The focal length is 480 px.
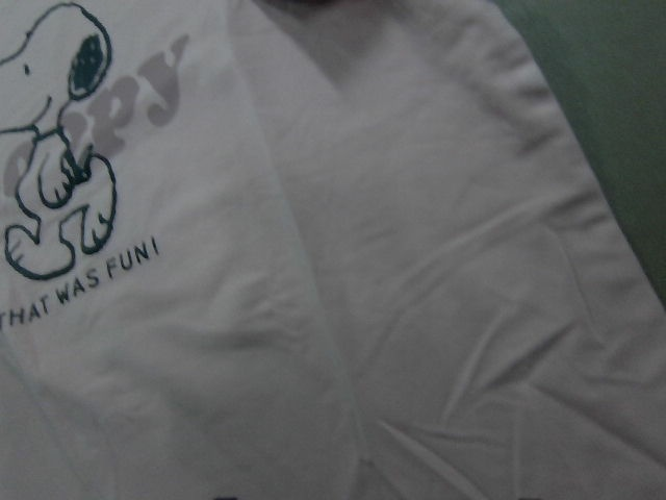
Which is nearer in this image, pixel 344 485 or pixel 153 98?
pixel 344 485

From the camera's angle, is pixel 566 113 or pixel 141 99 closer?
pixel 566 113

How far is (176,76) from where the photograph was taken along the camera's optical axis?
0.827ft

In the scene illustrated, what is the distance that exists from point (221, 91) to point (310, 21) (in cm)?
5.5

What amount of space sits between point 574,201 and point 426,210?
0.175 ft

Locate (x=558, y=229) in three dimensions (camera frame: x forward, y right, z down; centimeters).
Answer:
(17.3, 8.0, -0.7)

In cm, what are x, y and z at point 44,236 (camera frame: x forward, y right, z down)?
(26.7, -16.1, -0.6)

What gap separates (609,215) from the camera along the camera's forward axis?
168 millimetres

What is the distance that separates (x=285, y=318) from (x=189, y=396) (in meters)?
0.06

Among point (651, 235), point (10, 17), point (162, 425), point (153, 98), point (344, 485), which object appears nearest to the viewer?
point (651, 235)

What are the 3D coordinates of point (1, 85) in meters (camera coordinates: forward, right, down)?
(0.306, -0.213, -0.104)

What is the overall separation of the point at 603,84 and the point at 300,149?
122 mm

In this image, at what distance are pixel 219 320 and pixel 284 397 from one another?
1.78 inches

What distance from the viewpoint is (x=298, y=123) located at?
219mm

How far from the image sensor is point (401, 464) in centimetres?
17.9

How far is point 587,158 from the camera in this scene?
0.17 m

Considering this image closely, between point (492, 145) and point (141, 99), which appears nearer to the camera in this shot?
point (492, 145)

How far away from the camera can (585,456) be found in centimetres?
15.8

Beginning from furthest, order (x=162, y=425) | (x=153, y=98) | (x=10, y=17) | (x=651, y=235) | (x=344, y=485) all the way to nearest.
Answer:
(x=10, y=17), (x=153, y=98), (x=162, y=425), (x=344, y=485), (x=651, y=235)

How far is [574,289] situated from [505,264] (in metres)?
0.03

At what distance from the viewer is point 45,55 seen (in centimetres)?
29.5

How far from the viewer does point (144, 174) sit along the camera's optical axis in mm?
247

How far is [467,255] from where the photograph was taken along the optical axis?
0.600ft
